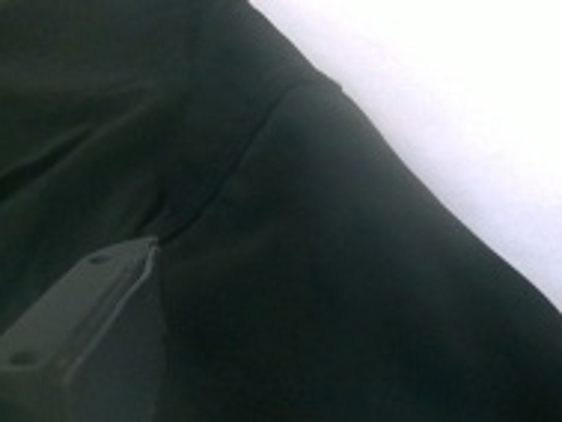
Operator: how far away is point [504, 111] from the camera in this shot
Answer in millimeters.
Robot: Looking through the camera, point [504, 111] is about 200 mm away.
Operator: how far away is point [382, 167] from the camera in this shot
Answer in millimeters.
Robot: Looking through the camera, point [382, 167] is about 186 mm away.
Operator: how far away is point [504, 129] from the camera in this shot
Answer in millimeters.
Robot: Looking through the camera, point [504, 129] is about 195 mm away.
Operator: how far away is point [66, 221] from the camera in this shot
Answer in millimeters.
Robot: Looking through the camera, point [66, 221] is about 195 mm away.
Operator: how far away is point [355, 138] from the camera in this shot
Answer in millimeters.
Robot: Looking through the camera, point [355, 138] is about 194 mm away.
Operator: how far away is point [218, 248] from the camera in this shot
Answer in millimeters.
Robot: Looking through the camera, point [218, 248] is about 183 mm away.
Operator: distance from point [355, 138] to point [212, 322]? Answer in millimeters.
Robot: Measured point to point, point [355, 138] and point [212, 322] are 70 mm apart.
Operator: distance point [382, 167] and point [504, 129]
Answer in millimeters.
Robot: Measured in 3D, the distance from point [382, 167] to point [504, 129] is 42 mm.
